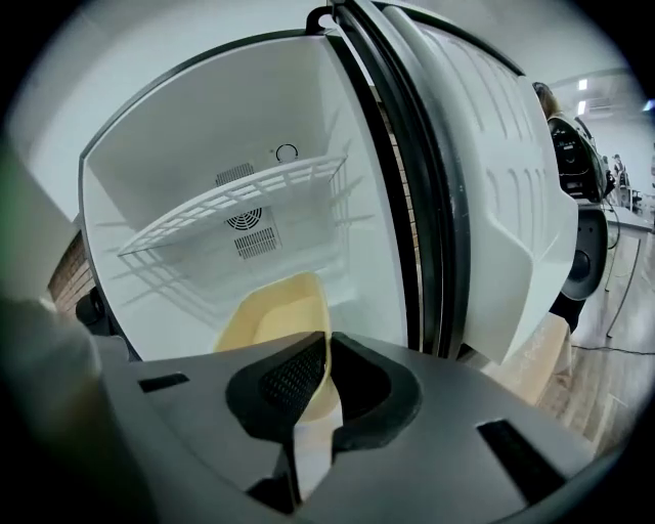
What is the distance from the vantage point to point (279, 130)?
0.861ft

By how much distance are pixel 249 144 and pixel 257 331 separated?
0.36 m

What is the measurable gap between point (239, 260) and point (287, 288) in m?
0.19

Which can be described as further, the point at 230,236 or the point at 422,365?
the point at 230,236

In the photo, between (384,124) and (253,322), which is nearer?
(384,124)

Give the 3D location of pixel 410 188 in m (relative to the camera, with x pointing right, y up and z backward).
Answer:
(0.067, 0.057, -0.112)

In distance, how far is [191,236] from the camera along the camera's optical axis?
0.950 feet

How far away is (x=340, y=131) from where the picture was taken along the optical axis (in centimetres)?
15.1

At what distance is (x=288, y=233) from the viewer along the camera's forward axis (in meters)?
0.33

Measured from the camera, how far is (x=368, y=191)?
15.1cm

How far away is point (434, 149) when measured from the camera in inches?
3.23

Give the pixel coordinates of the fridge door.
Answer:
[492,194]

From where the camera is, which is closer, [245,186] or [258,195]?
[245,186]

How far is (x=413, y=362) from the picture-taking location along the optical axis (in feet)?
0.20

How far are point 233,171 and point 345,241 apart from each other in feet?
0.94

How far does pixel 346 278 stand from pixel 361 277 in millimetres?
109

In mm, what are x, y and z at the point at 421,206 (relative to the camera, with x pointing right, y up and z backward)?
(73, 41, -109)

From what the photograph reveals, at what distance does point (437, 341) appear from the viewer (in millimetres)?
138

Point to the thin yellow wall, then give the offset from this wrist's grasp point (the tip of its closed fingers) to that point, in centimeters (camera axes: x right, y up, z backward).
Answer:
(273, 317), offset (-6.7, -2.6, -8.7)
